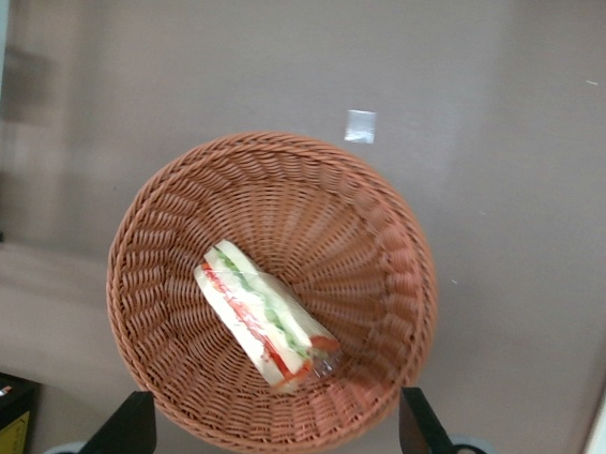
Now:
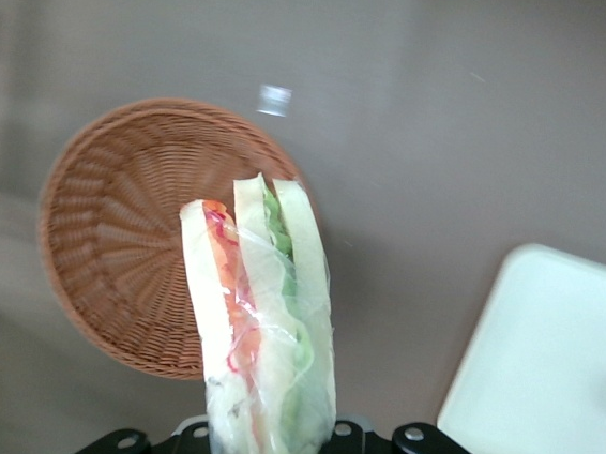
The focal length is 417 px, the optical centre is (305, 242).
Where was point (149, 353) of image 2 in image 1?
[236, 427]
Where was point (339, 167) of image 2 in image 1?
[439, 195]
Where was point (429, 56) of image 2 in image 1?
[534, 63]
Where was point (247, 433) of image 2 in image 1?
moved
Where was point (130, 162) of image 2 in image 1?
[202, 207]
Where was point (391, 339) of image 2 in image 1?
[511, 389]
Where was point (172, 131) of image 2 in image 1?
[252, 169]
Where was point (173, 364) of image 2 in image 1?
[266, 439]
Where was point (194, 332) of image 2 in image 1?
[280, 396]
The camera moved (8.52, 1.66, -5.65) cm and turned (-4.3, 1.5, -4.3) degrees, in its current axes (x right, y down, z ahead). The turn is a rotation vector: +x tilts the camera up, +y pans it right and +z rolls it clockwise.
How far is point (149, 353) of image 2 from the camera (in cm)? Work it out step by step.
Match in image 1: (236, 427)
Lens distortion: small
Without the rotation = (236, 427) rotated by (4.3, -1.5, 4.3) degrees = (215, 386)
Shift in x = 215 - 149 = 66 px
Pixels from centre = 215 - 305 = -90 px
Depth = (focal length * move right - pixels from centre * move ahead) / shift = (417 * 8.52 - (-90) * (-5.65)) / 66 = (3552.84 - 508.5) / 66 = 3044.34 / 66 = 46.1 cm
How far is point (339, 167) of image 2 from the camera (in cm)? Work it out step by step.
Match in image 1: (439, 195)
Lens distortion: small
Without the rotation = (439, 195) rotated by (4.3, -1.5, 4.3) degrees = (433, 173)
Shift in x = 433 - 339 = 94 px
Pixels from centre = 433 - 305 = 128 px
Depth = (focal length * move right - pixels from centre * move ahead) / shift = (417 * 8.52 - 128 * (-5.65)) / 94 = (3552.84 - (-723.2)) / 94 = 4276.04 / 94 = 45.5 cm
